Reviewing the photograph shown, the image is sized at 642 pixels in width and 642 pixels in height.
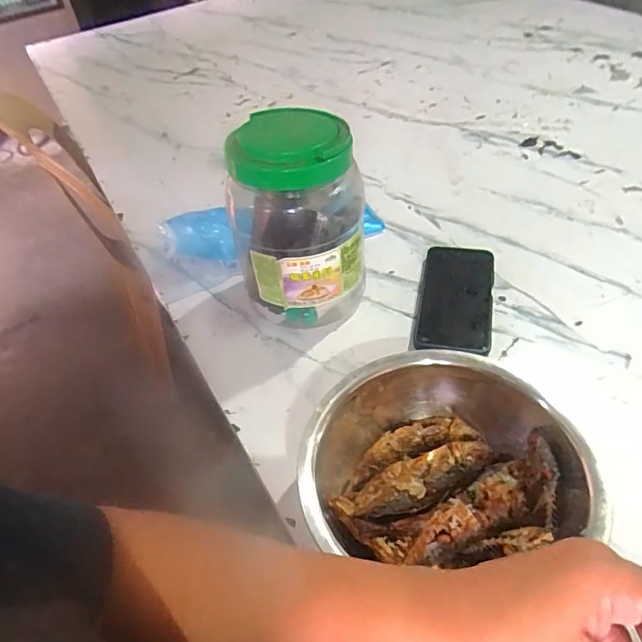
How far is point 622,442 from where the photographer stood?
43.8 cm

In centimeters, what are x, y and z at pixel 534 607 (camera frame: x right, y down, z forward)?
(9.0, 12.2, 20.5)

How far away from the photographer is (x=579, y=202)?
703 millimetres

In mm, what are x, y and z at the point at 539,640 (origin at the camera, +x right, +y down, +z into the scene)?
(91, 133, 201)

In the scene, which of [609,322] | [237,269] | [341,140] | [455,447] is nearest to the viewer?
[455,447]

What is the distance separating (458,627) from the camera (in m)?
0.212

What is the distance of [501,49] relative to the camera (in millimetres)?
1192

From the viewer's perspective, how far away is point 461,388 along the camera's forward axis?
0.431 m

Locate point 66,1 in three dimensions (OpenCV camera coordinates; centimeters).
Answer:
(-112.4, -140.7, 225.5)

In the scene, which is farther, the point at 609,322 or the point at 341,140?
the point at 609,322

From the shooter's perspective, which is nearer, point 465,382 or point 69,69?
point 465,382

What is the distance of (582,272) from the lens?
60.5cm

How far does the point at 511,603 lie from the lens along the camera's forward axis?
0.682 ft

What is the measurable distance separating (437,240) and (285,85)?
25.23 inches

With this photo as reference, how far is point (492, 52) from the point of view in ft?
3.896

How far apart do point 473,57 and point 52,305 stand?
1.478 metres

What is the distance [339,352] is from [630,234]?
0.418 metres

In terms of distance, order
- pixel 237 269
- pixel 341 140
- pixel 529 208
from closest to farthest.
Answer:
1. pixel 341 140
2. pixel 237 269
3. pixel 529 208

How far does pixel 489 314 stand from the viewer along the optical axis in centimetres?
54.4

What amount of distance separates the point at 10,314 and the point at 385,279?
5.201 feet

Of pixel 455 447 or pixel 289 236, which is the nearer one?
pixel 455 447

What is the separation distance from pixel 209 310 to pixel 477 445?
35.1cm

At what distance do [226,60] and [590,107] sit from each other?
875 millimetres
